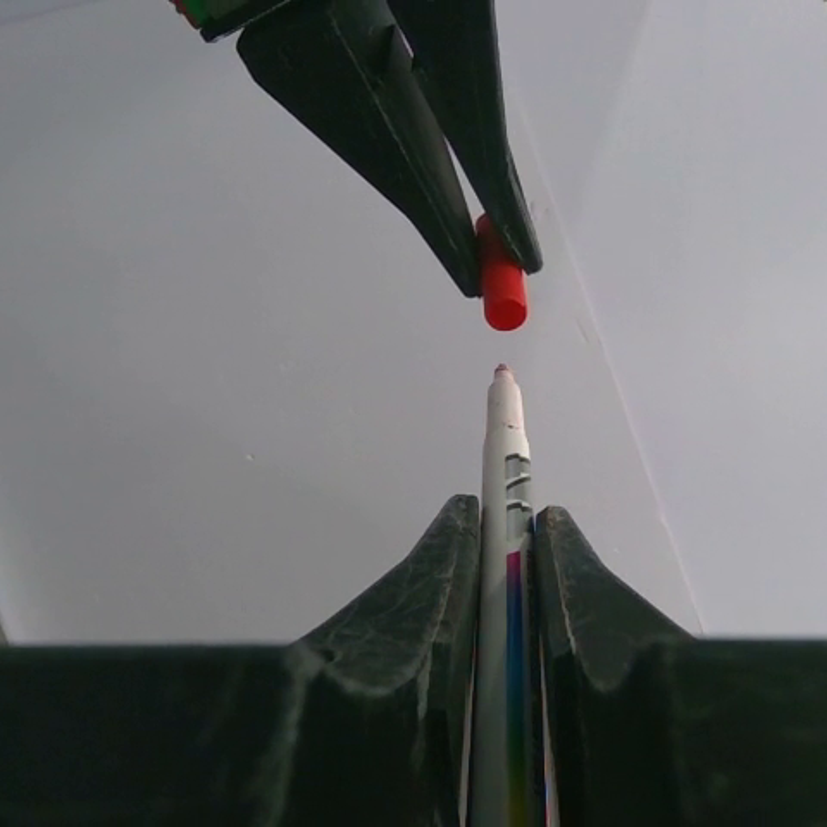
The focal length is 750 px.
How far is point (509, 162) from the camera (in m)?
0.18
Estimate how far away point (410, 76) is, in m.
0.17
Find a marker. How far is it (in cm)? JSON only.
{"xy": [507, 448], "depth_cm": 15.0}
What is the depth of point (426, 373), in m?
0.71
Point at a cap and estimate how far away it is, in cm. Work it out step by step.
Location: (500, 297)
Opposite edges: (497, 231), (507, 329)
Apparent size = sqrt((507 - 497)^2 + (329 - 231)^2) = 99 px
Actual size ≈ 2.6 cm
Depth = focal length * actual size / apparent size = 750 * 2.6 / 99 = 19.7 cm
